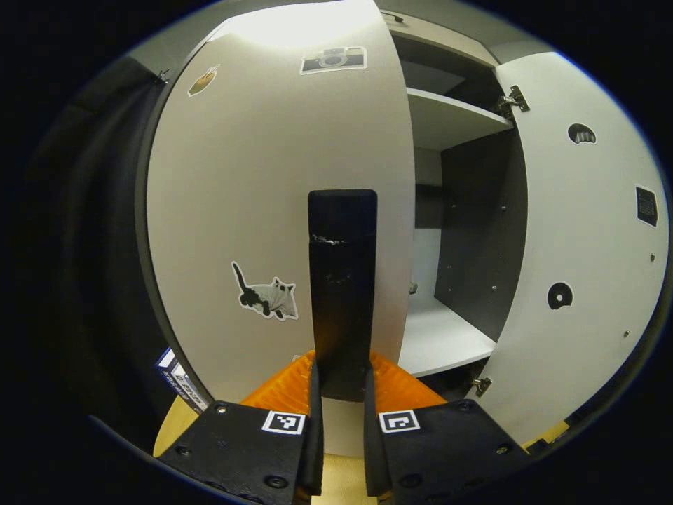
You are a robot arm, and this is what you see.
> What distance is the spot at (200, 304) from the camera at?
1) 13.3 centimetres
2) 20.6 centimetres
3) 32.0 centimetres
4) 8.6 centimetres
1
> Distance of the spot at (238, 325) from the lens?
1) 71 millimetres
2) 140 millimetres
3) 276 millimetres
2
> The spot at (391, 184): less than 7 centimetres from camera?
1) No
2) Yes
1
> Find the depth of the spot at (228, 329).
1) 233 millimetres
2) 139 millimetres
2
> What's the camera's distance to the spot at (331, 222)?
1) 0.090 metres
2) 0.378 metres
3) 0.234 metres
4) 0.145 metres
1
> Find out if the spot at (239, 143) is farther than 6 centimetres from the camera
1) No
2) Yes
2
